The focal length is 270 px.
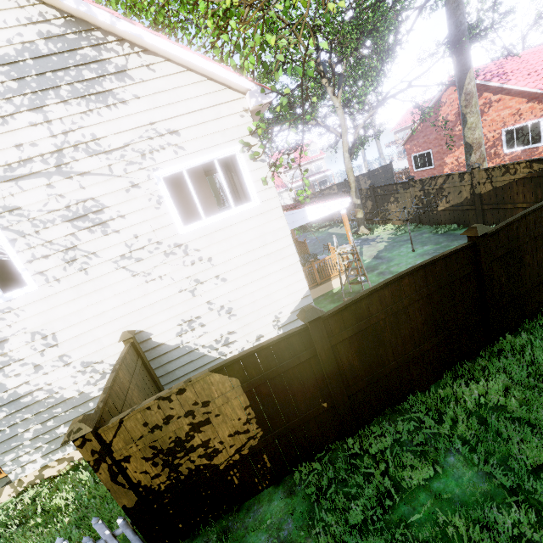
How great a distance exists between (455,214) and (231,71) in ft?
36.7

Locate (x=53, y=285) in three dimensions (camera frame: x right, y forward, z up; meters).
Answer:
(-4.50, 5.61, -0.29)

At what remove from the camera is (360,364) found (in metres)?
4.51

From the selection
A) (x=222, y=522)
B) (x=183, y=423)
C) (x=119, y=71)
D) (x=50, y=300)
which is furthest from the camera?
(x=50, y=300)

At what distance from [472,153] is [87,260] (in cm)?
1691

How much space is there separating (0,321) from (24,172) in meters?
3.00

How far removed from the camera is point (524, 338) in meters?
5.30

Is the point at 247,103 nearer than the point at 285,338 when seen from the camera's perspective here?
No

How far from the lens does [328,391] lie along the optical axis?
441cm

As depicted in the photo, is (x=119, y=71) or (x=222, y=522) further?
(x=119, y=71)

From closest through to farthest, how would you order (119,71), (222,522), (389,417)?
(222,522) < (389,417) < (119,71)

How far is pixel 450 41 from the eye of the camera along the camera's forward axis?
12234 millimetres

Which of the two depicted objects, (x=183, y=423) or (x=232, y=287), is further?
(x=232, y=287)

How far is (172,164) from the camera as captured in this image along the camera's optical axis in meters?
5.87

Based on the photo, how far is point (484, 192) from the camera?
10539 mm

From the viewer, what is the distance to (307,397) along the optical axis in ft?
14.3

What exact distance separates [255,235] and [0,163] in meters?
5.03

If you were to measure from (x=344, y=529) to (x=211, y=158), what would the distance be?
6816mm

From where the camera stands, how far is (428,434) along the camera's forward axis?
4316mm

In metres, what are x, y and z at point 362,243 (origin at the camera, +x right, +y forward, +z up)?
(4.88, 14.53, 1.48)

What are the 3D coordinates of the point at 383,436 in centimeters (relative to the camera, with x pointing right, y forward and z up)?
(188, 454, -276)

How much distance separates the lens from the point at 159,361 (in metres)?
6.55

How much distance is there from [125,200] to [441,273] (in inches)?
247
